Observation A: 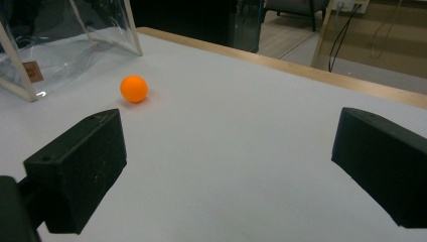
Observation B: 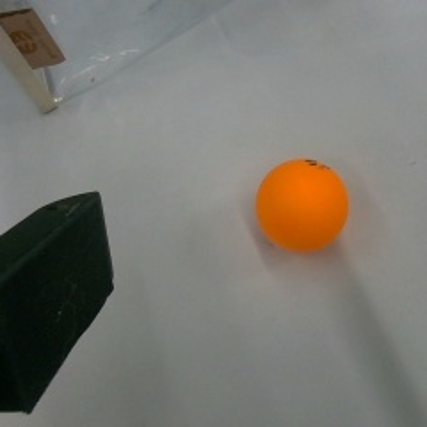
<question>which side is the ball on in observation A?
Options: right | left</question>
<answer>left</answer>
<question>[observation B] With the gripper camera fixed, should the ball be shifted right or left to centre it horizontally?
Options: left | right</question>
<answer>left</answer>
